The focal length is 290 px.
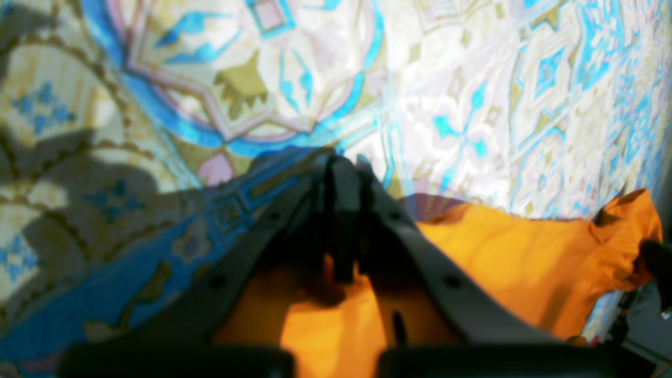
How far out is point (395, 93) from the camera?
11.9 cm

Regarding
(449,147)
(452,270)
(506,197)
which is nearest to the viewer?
(452,270)

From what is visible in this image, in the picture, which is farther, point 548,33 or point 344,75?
point 548,33

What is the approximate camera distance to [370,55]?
10.6 centimetres

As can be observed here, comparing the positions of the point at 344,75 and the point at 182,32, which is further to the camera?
the point at 344,75

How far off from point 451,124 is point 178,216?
0.419 ft

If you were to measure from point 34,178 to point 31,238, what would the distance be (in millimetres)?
16

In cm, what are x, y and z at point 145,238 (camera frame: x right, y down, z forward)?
(-6.0, 1.4, 8.7)

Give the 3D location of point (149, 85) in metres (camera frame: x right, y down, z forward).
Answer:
(-0.051, -0.029, 0.076)

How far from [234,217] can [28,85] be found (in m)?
0.060

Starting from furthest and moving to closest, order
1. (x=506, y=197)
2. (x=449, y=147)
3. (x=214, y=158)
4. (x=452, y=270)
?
(x=506, y=197), (x=449, y=147), (x=214, y=158), (x=452, y=270)

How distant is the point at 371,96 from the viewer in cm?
11.3

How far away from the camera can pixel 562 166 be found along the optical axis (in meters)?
0.241

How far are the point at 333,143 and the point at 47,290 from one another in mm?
97

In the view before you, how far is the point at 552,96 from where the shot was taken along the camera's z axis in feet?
0.633

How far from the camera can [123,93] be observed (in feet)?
0.242

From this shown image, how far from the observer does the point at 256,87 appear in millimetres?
90

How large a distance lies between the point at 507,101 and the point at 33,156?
0.203m

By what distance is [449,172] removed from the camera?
157 millimetres

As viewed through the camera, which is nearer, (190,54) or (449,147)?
(190,54)

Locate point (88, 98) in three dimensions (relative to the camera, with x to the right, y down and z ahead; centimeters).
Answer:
(-6.3, -2.3, 7.1)

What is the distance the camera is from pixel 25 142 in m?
0.067

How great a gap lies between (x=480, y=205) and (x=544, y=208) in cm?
10.8
